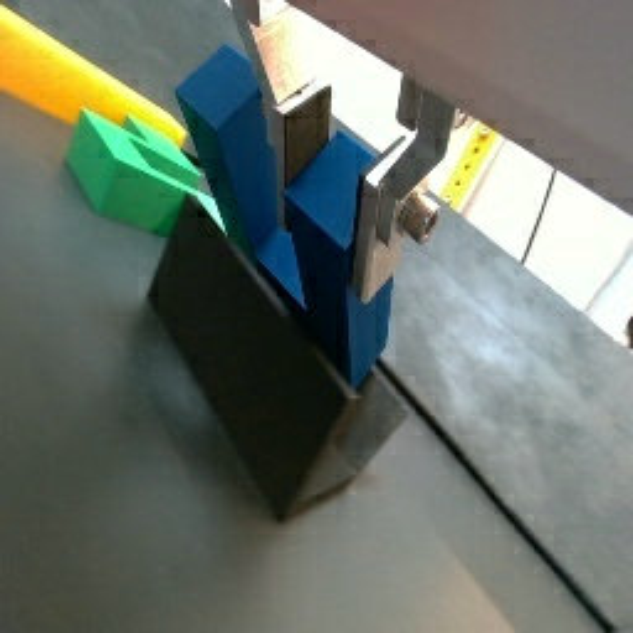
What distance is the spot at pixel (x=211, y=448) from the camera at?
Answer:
I'd say 154 millimeters.
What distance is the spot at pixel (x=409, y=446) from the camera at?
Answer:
I'd say 287 millimeters.
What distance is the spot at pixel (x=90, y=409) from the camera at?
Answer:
I'd say 130 millimeters.
